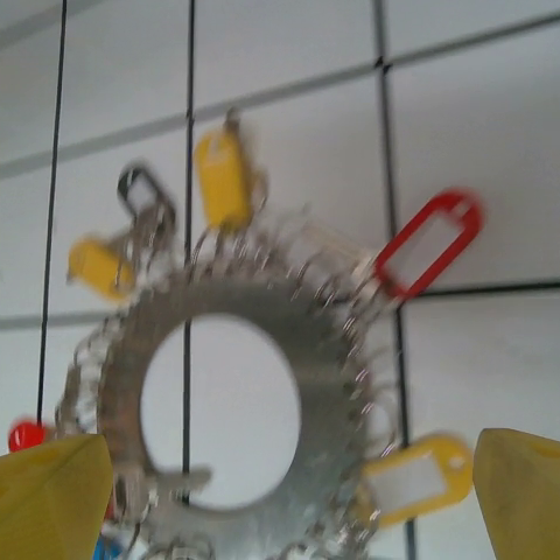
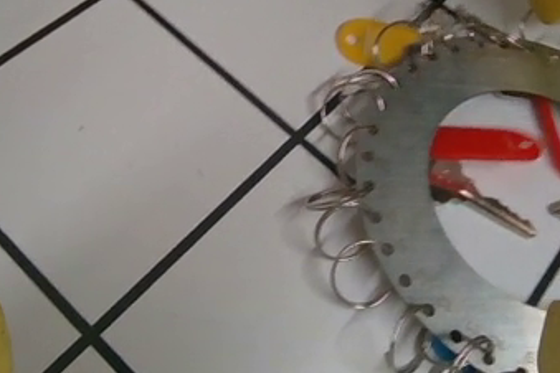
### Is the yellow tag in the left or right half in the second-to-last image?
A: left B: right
A: left

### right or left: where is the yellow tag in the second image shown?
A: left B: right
B: right

